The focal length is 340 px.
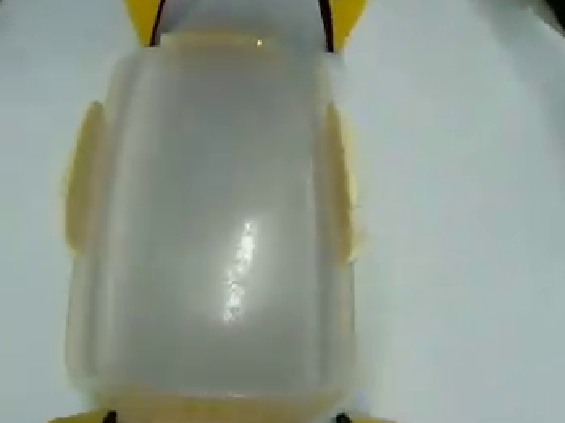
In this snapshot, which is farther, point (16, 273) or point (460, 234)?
point (460, 234)

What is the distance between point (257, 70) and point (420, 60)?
117mm

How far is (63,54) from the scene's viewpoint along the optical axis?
165 mm

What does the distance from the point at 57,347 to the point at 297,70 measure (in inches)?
7.10

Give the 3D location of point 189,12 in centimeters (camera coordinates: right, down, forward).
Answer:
(-5.3, -13.3, 19.1)

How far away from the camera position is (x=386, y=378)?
126 millimetres

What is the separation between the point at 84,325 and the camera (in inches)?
4.42

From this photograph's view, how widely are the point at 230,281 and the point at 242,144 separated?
63mm

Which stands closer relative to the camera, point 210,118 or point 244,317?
point 244,317

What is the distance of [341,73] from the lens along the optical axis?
18.5 cm

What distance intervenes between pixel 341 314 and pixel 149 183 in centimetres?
9.8

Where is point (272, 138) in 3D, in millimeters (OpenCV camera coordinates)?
(-4, -34, 158)

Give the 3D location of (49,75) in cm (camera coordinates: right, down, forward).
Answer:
(-13.1, -8.9, 15.8)

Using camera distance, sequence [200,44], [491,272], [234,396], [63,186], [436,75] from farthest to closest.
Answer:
[436,75]
[200,44]
[491,272]
[63,186]
[234,396]

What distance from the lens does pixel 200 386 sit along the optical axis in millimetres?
112

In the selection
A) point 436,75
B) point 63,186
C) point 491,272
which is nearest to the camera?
point 63,186

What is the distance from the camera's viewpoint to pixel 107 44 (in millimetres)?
171

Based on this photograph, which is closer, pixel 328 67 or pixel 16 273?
pixel 16 273

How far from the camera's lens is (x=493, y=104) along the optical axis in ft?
0.69

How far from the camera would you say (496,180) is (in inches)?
7.07

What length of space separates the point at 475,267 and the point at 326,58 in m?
0.14

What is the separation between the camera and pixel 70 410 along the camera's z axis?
0.10 meters

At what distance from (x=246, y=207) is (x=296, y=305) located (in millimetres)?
45
